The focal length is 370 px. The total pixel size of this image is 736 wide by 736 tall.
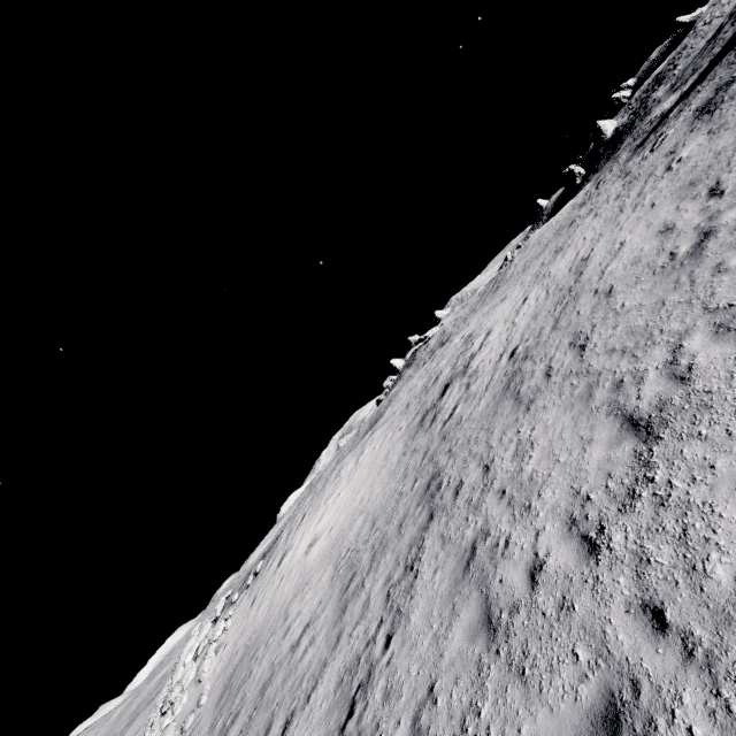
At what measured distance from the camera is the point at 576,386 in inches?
342

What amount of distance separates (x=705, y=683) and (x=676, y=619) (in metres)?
0.60

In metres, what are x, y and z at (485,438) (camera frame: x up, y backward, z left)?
(-2.10, -10.93, -3.50)

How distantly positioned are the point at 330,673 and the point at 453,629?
4581 mm

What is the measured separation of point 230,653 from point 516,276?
2887 centimetres

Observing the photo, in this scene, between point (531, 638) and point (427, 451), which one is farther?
point (427, 451)

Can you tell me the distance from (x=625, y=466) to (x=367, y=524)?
402 inches

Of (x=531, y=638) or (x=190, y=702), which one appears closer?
(x=531, y=638)

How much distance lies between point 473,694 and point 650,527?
11.6 ft

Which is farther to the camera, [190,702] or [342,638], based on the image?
[190,702]

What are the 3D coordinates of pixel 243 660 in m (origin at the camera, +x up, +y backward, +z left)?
(-11.67, -14.67, 4.97)

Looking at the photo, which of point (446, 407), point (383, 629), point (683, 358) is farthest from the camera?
point (446, 407)

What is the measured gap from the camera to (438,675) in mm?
6273

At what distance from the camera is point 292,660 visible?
1145cm

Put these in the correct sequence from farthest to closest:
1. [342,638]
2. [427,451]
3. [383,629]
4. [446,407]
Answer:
[446,407], [427,451], [342,638], [383,629]

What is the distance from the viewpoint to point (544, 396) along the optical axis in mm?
9688

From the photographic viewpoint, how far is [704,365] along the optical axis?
19.5 ft

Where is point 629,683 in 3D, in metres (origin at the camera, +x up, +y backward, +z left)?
(-3.38, -3.94, -2.80)

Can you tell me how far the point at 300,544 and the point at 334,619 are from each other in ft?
25.0

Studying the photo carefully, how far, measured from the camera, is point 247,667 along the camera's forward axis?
45.6ft

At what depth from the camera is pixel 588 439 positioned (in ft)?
23.3

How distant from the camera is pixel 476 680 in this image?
18.3ft

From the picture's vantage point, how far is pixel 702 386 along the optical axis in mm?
5707
